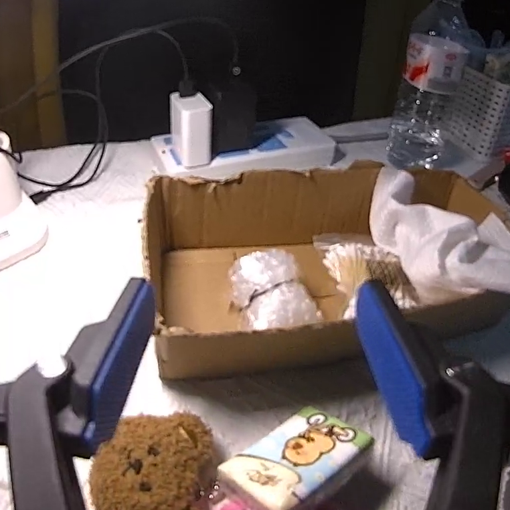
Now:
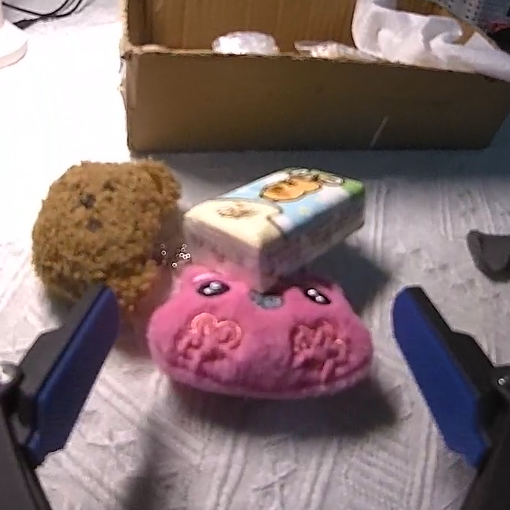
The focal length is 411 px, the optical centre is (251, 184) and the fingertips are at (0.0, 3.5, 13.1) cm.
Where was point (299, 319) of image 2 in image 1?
out of view
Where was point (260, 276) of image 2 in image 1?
out of view
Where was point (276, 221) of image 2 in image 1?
[295, 491]
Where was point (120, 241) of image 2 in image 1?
[168, 501]
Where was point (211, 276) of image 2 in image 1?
out of view
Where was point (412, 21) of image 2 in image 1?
[430, 217]
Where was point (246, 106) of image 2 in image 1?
[268, 354]
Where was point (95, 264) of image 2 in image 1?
out of view
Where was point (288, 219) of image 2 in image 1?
[305, 487]
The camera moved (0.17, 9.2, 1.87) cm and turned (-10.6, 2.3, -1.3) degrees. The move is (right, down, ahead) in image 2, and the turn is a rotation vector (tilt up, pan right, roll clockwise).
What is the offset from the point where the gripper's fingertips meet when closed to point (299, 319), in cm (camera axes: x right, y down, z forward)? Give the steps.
Same point in image 1: out of view, so can't triangulate
Depth by eye ≈ 12.7 cm
Right of the camera ≈ 1.6 cm
Down from the camera ≈ 4.4 cm
From the fingertips = (right, down, depth) - fingertips = (1.6, 4.4, 12.7) - (0.0, 3.5, 13.1) = (1.6, 0.9, -0.4) cm
Between the fingers? yes
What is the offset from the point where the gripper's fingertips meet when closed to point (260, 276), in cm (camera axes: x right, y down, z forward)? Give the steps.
Same point in image 1: out of view, so can't triangulate
Depth by eye ≈ 13.8 cm
Right of the camera = (x - centre x) · depth / focal length = (260 - 251) · 13.8 / 411 = 0.3 cm
Down from the camera = (y - centre y) · depth / focal length = (276 - 184) · 13.8 / 411 = 3.1 cm
From the fingertips = (right, down, depth) - fingertips = (0.3, 3.1, 13.8) - (0.0, 3.5, 13.1) = (0.3, -0.4, 0.7) cm
Between the fingers? maybe
